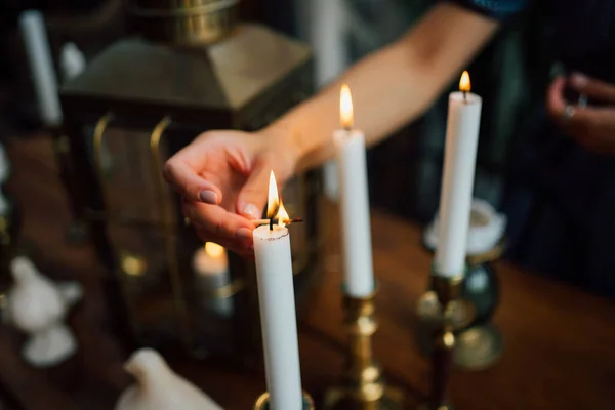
[request] Find the distance between the white candle @ (354,202) and the camera.
Options: 64.6 cm | 101.2 cm
[reply] 64.6 cm
[request] how far away is the white ceramic object @ (41,314) from the camera in this shot
Options: 47.8 cm | 82.3 cm
[reply] 82.3 cm
[request] How far is point (496,57) from where the picture was taken?
Options: 115.7 cm | 784.5 cm | 414.4 cm | 218.9 cm
[reply] 115.7 cm
